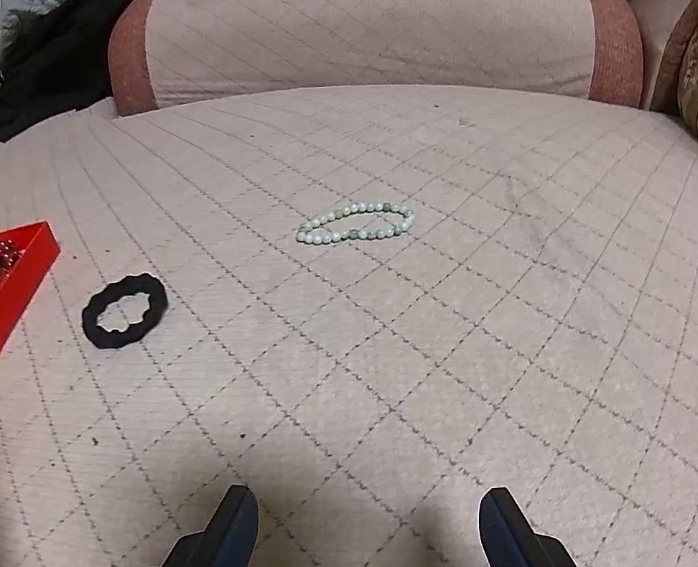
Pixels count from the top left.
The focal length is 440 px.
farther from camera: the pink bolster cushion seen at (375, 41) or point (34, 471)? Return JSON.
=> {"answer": "pink bolster cushion seen at (375, 41)"}
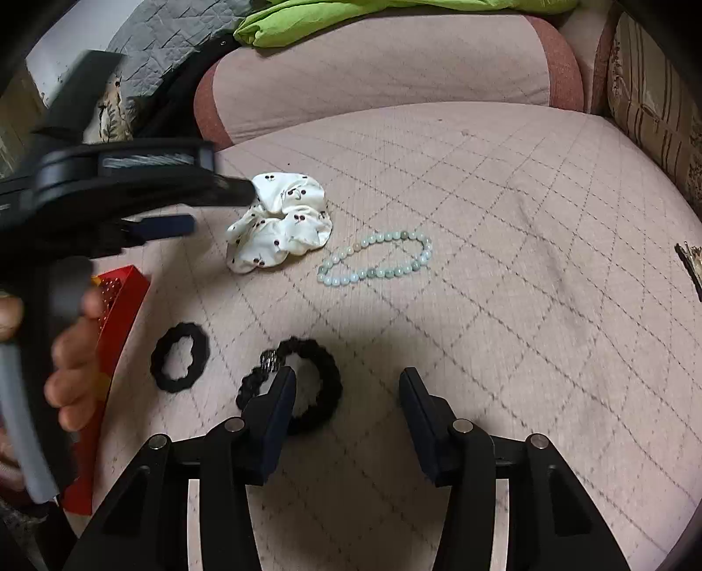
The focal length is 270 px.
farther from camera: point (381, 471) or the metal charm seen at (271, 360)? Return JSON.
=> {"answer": "metal charm seen at (271, 360)"}
